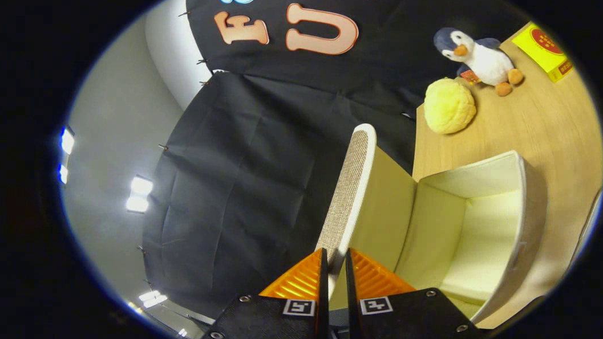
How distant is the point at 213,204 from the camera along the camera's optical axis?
89.4cm

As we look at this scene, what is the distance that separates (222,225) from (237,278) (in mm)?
346

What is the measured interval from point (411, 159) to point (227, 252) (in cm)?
114.3

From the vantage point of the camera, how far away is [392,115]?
89.4cm

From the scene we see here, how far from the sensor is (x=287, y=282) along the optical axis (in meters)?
0.094

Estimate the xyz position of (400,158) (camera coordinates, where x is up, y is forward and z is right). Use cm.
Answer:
(7.4, 91.4, 53.1)

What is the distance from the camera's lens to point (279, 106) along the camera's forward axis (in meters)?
1.013

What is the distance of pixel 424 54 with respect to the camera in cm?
45.8

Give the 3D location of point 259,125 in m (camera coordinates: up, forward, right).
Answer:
(0.277, 1.002, -0.237)

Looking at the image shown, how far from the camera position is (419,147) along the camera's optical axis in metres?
0.576

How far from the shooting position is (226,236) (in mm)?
858

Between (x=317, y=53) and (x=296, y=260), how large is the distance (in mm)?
1158

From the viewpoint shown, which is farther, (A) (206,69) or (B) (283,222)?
(A) (206,69)

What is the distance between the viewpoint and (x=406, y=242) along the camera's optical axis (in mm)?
213

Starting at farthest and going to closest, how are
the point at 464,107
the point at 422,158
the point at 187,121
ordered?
the point at 187,121, the point at 422,158, the point at 464,107

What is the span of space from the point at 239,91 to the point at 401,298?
1.220m

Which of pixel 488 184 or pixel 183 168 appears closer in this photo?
pixel 488 184

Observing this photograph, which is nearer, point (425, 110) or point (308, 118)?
point (425, 110)

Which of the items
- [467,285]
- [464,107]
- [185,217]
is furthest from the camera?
[185,217]

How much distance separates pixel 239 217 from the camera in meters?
0.888

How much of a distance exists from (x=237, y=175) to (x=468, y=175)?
945 mm

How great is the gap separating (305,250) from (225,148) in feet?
2.454

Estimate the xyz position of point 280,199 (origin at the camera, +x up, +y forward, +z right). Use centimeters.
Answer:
(-17.1, 92.1, -10.8)
